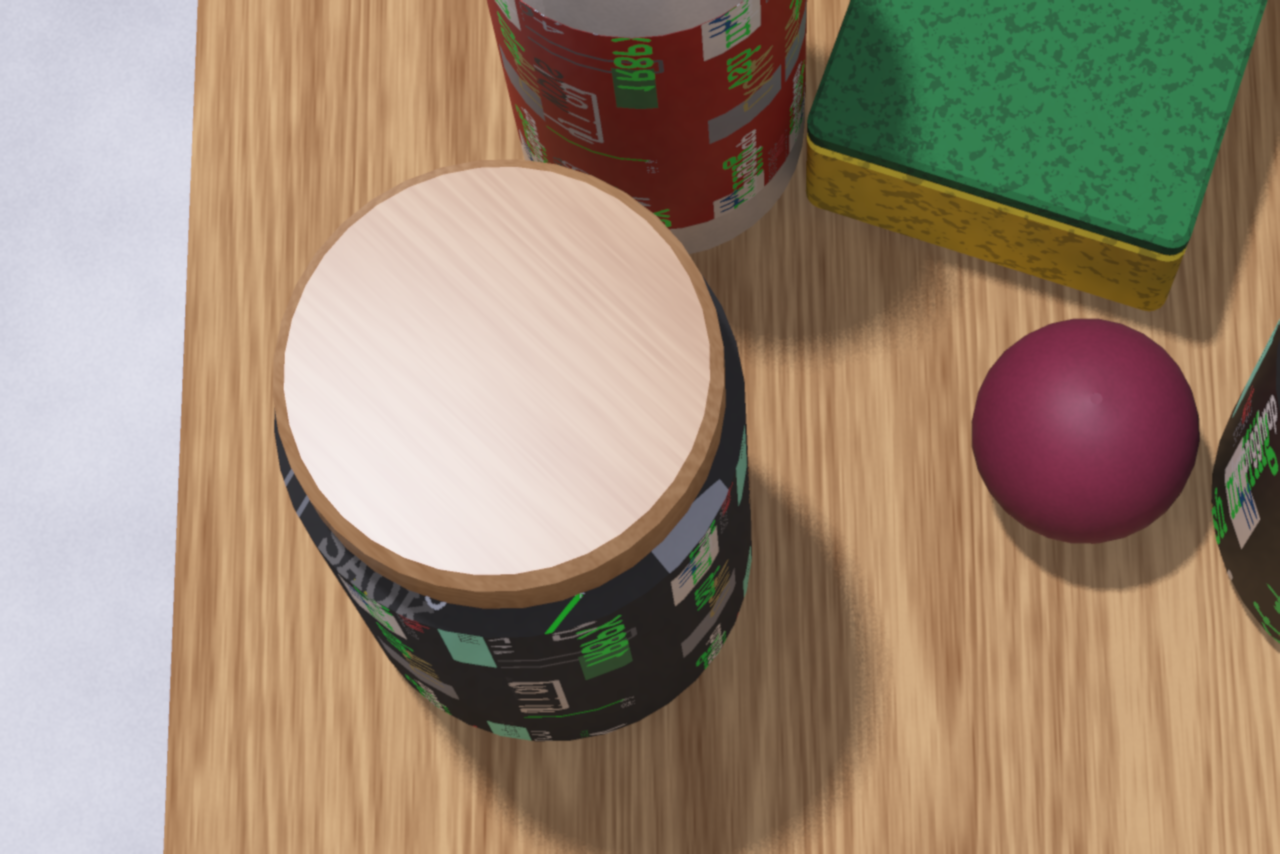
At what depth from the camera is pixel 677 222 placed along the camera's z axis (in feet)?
1.739

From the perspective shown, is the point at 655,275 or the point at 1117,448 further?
the point at 1117,448

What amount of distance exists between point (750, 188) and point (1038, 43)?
0.058 meters

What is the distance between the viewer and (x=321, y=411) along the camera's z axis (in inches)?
16.68

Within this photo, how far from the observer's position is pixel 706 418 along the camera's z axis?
421mm

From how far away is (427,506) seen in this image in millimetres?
419

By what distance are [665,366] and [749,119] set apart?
3.47 inches

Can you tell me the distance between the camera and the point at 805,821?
1.695ft

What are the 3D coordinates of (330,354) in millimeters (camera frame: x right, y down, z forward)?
(-45, -11, 426)

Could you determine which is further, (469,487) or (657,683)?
(657,683)

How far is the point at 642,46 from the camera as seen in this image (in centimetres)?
45.4

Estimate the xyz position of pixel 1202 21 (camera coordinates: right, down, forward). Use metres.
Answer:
(0.099, -0.072, 0.515)

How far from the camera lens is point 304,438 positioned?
42.3cm

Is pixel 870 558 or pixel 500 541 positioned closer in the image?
pixel 500 541

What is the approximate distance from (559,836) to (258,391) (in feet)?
0.332

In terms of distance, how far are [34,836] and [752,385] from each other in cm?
15.4

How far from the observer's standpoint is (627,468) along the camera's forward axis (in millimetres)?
419
